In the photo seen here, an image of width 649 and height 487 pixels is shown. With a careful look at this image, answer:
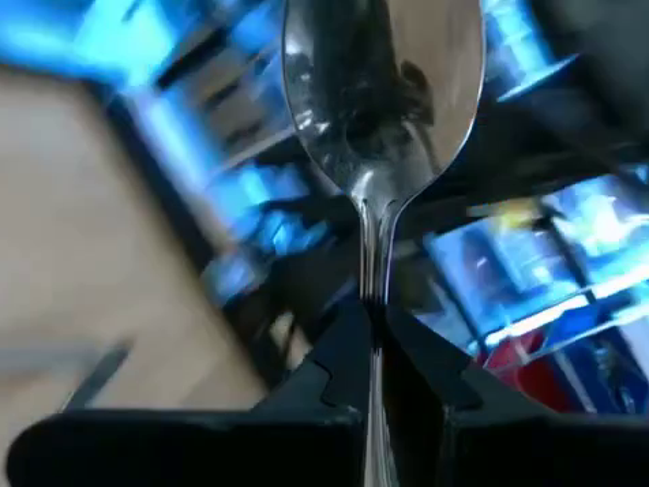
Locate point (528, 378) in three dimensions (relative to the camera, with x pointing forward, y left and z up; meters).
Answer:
(2.021, -0.933, -0.619)

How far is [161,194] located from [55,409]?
12.47 inches

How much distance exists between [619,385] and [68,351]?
90.43 inches

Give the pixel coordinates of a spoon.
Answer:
[382,94]

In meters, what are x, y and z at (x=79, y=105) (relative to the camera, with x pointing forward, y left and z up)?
(0.538, 0.303, 0.170)

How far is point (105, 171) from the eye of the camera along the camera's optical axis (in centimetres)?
52.1

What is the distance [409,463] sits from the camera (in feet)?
0.234

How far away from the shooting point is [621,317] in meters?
2.153

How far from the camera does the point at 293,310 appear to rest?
0.566m

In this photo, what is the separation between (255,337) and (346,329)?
529 millimetres

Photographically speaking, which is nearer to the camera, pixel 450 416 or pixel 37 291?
pixel 450 416

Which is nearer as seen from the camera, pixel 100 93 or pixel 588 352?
pixel 100 93

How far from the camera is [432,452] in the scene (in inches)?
2.37

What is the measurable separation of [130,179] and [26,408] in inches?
12.52

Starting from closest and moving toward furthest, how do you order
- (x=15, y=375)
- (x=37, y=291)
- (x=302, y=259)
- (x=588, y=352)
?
(x=15, y=375), (x=37, y=291), (x=302, y=259), (x=588, y=352)

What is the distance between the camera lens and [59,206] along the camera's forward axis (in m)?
0.434

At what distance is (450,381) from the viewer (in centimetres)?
6.6

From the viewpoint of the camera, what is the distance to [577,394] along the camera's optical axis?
1.983 metres
